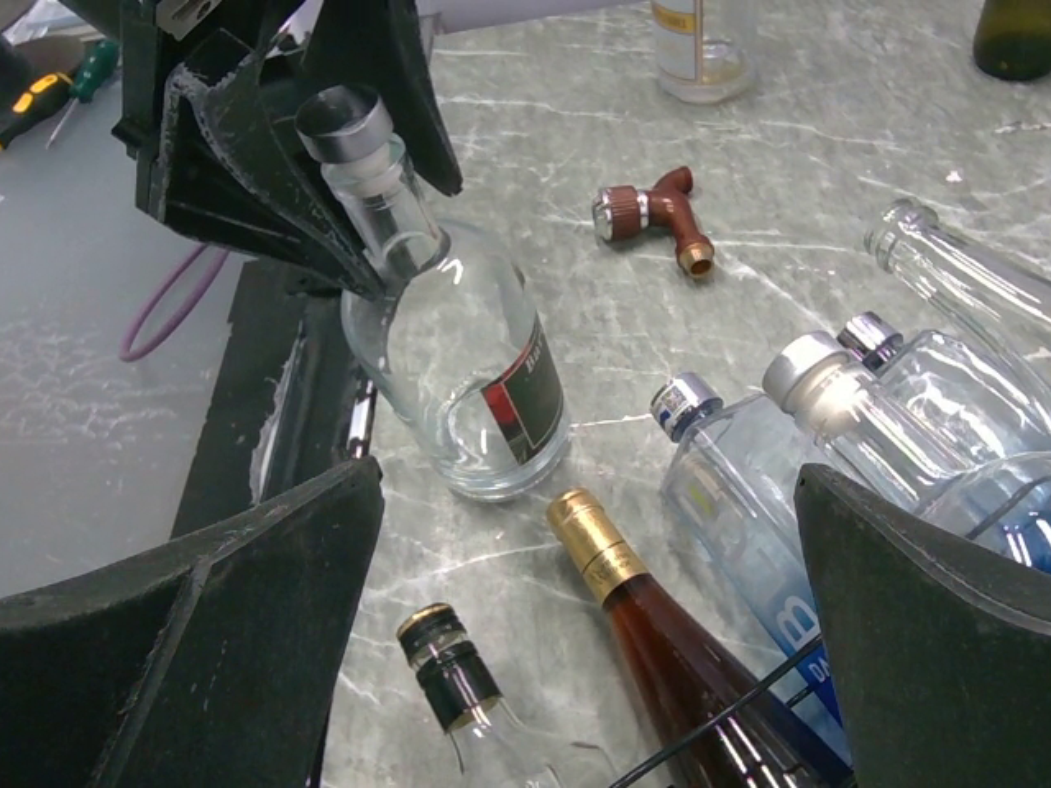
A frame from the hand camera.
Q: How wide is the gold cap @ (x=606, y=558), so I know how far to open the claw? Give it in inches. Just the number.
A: 1.0
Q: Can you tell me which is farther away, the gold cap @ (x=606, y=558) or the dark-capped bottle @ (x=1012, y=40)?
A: dark-capped bottle
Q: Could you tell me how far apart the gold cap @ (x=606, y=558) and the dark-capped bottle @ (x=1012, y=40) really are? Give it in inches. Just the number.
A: 20.9
